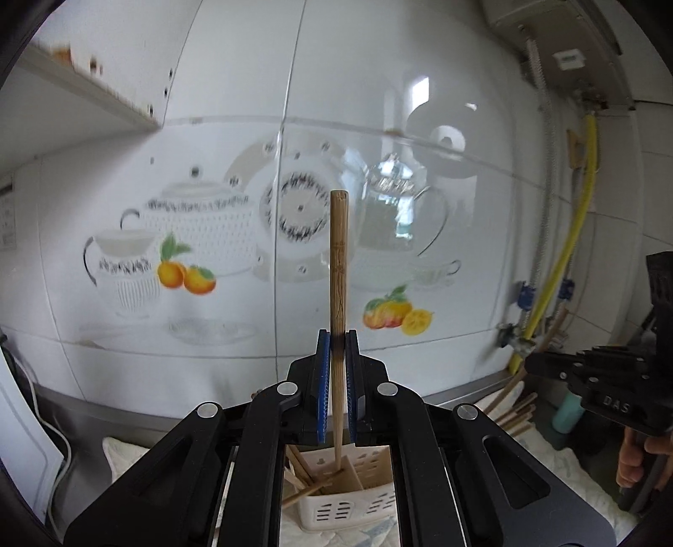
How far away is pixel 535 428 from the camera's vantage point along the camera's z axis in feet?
1.20

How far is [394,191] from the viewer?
0.27 metres

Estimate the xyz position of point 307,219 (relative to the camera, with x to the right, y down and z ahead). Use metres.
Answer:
(-0.031, -0.052, 0.248)

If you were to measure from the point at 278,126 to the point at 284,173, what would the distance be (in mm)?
48

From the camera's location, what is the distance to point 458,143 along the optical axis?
0.885ft

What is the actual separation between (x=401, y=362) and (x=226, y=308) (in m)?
0.23

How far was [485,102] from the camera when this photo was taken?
264 mm

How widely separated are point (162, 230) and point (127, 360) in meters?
0.17

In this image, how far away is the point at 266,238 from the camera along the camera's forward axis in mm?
242

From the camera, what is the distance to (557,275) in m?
0.34

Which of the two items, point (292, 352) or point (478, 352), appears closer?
point (292, 352)

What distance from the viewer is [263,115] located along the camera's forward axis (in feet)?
0.68

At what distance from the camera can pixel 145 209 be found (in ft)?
0.65

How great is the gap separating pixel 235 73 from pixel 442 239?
29.9 cm

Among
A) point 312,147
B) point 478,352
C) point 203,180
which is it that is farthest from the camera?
point 478,352

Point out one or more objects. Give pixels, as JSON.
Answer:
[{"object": "white slotted utensil holder", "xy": [337, 505]}, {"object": "wooden chopstick", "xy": [339, 261]}]

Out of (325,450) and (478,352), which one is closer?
(325,450)

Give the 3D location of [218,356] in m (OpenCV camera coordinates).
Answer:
(-0.136, 0.095, 0.260)
